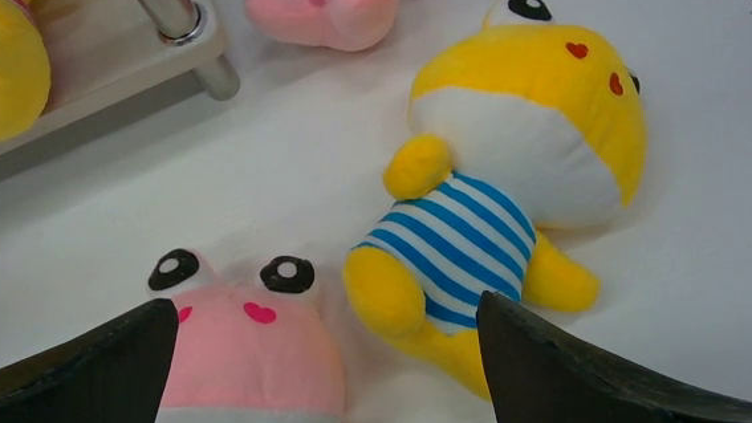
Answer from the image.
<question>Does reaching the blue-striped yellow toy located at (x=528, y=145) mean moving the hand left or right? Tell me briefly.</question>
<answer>Right, that's it.</answer>
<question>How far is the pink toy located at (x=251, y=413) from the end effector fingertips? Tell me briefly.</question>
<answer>The fingertips are 88 mm from the pink toy located at (x=251, y=413).</answer>
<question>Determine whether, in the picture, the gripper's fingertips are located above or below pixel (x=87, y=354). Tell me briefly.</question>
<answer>In the picture, the gripper's fingertips are above pixel (x=87, y=354).</answer>
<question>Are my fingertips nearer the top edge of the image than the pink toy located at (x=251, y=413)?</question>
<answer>Yes.</answer>
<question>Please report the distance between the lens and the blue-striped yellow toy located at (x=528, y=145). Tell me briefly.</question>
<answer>Approximately 230 mm.</answer>
